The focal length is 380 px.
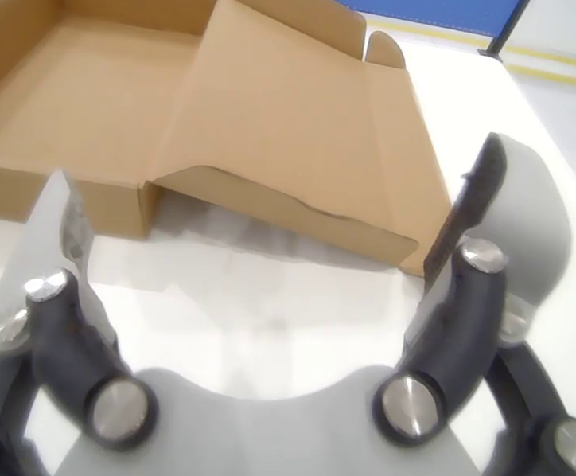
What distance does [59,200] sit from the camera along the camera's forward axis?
9.8 cm

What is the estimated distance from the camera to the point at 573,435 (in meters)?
0.074

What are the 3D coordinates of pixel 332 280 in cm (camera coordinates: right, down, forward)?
(3.3, 3.2, 31.2)

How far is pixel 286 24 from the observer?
1.441 ft

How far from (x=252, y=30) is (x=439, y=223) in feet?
0.937

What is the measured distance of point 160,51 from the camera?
16.85 inches

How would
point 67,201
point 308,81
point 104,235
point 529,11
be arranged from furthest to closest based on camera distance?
point 529,11
point 308,81
point 104,235
point 67,201

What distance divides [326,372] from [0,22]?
44.7 centimetres

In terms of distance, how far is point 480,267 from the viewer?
0.263ft

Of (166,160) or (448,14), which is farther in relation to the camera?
(448,14)

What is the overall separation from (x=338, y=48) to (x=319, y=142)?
205 mm

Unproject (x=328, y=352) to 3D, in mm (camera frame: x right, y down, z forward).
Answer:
(27, 76, 283)

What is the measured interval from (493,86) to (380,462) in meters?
0.589

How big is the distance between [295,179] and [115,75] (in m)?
0.254

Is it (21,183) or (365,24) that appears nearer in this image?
(21,183)

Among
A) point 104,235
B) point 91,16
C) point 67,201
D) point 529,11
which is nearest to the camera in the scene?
point 67,201

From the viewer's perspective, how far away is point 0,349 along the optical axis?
7.8 cm

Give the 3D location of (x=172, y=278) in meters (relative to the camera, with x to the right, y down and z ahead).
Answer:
(-0.086, 0.029, 0.289)

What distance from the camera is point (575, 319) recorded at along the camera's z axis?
0.333m

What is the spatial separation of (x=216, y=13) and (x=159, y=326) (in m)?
0.326

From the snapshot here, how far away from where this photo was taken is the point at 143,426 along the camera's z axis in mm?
63

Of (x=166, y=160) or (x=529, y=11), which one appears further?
(x=529, y=11)

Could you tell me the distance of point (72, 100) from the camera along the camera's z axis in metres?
0.361
